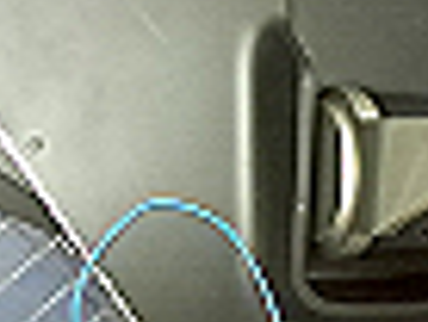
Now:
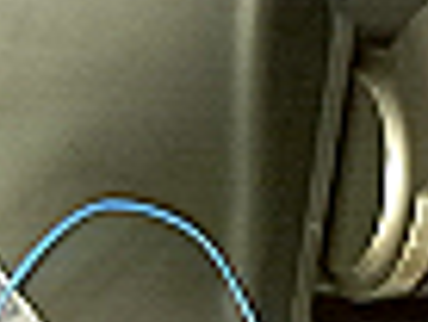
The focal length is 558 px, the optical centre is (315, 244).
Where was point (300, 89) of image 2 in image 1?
[283, 116]
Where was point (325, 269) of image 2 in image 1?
[311, 239]
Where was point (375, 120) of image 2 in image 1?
[333, 127]
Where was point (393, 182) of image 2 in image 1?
[349, 162]
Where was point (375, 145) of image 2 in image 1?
[335, 143]
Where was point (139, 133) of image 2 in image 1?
[176, 154]
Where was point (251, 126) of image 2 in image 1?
[251, 146]
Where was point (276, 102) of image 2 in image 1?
[267, 127]
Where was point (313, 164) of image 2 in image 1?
[296, 164]
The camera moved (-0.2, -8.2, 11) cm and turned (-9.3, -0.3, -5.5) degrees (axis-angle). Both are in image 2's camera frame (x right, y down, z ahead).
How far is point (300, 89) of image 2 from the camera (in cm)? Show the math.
In image 1: (283, 116)
Lens distortion: small
Without the rotation = (283, 116) rotated by (9.3, 0.3, 5.5) degrees = (302, 14)
Parallax in y = 14 - 89 = -75 px
Pixels from centre = 14 - 244 = -230 px
Depth = (focal length * move down - pixels from centre * move ahead) / parallax = (558 * (-8.2) - (-230) * 11) / (-75) = (-4575.6 - (-2530)) / (-75) = -2045.6 / (-75) = 27.3 cm
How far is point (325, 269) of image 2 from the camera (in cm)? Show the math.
In image 1: (311, 239)
Lens distortion: small
Without the rotation = (311, 239) rotated by (9.3, 0.3, 5.5) degrees = (319, 147)
Parallax in y = 147 - 269 = -122 px
Pixels from centre = 147 - 244 = -97 px
Depth = (focal length * move down - pixels from centre * move ahead) / parallax = (558 * (-8.2) - (-97) * 11) / (-122) = (-4575.6 - (-1067)) / (-122) = -3508.6 / (-122) = 28.8 cm
